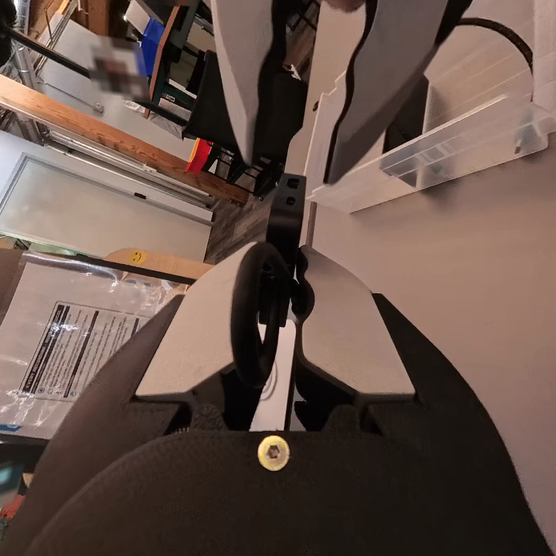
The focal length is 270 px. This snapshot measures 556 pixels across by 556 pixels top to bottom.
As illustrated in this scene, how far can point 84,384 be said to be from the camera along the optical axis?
387mm

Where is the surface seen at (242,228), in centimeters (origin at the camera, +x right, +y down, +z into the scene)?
(-41.5, -59.3, 314.5)

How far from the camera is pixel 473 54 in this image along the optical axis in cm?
34.4

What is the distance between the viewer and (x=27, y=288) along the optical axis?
39.0 centimetres

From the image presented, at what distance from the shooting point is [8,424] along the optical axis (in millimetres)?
357

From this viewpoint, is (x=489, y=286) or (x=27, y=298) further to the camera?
(x=27, y=298)

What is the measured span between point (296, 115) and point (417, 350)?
114.1cm

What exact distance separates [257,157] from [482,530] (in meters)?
0.125

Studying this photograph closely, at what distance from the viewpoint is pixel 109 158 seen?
13.371 feet

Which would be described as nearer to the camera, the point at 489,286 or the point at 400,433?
the point at 400,433

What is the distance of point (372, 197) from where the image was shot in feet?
1.324

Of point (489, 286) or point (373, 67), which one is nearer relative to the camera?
point (373, 67)

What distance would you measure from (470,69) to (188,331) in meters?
0.486

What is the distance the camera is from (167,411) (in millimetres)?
62

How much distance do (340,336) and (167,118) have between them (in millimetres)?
2098

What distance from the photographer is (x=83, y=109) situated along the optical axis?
418.7cm

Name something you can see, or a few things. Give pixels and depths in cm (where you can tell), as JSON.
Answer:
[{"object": "black HDMI switch", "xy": [287, 209], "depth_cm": 10.2}, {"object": "white strip", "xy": [283, 362], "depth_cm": 51.9}, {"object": "black cable", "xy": [503, 32]}, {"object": "grey table", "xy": [448, 292], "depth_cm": 29.8}, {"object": "clear plastic bin", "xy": [448, 160]}]

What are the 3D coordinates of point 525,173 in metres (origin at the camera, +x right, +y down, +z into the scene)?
(0.251, -0.107, 0.264)
